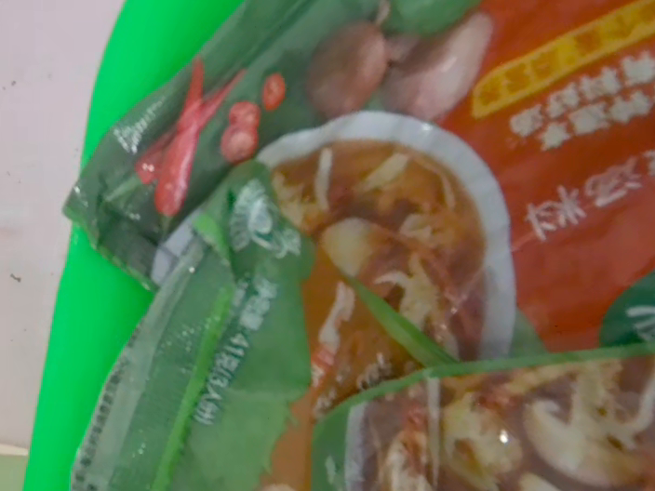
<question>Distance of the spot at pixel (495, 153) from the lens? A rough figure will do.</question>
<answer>14 cm</answer>
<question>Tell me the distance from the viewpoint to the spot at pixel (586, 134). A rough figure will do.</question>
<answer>15 cm</answer>
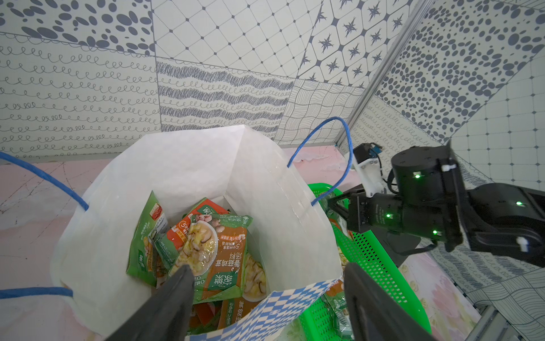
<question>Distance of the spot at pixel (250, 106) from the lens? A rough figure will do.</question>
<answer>65 cm</answer>
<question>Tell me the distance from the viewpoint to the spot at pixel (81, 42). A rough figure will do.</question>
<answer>39 cm</answer>
